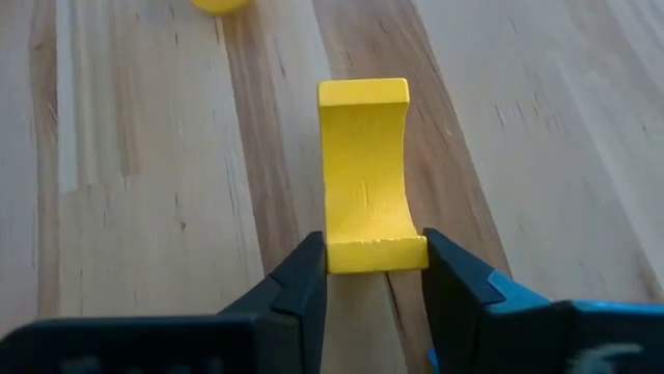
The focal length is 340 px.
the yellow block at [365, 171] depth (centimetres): 11.3
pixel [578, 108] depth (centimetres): 12.9
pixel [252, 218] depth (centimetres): 13.7
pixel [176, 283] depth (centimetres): 13.5
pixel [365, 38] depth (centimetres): 14.8
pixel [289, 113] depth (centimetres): 14.5
